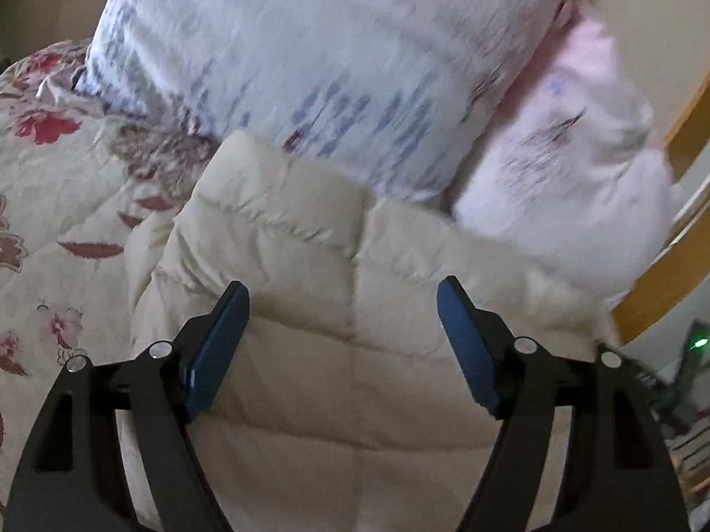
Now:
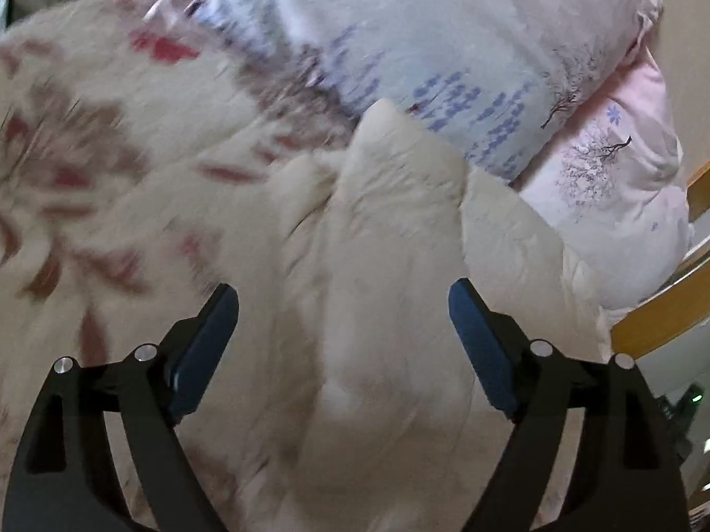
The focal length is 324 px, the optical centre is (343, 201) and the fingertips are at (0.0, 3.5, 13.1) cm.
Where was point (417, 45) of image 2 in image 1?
[283, 63]
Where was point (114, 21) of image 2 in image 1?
[9, 106]
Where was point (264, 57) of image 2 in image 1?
[141, 115]
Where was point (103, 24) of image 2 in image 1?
out of view
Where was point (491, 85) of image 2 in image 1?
[383, 87]
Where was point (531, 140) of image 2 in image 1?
[451, 139]
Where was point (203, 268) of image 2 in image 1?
[69, 346]
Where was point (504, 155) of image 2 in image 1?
[420, 166]
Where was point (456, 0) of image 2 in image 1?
[318, 0]
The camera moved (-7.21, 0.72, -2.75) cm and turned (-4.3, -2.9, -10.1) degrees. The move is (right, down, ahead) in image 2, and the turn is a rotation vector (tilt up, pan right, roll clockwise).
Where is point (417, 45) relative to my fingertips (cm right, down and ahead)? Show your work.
Match in image 1: (283, 63)
Lens distortion: too large to triangulate
Estimated depth ≈ 23.1 cm
Right of the camera ≈ 6.0 cm
Down from the camera ≈ -12.4 cm
From the fingertips = (right, down, depth) − fingertips = (6.0, -12.4, 23.1) − (0.0, 3.5, 13.1) = (6.0, -15.9, 10.0) cm
Between the fingers? no
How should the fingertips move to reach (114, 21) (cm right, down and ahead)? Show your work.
Match in image 1: (9, 106)
Lens distortion: too large to triangulate
Estimated depth ≈ 17.8 cm
Right of the camera ≈ -18.1 cm
Down from the camera ≈ -14.2 cm
From the fingertips = (right, down, depth) − fingertips = (-18.1, -14.2, 17.8) − (0.0, 3.5, 13.1) = (-18.1, -17.7, 4.7) cm
Between the fingers? no
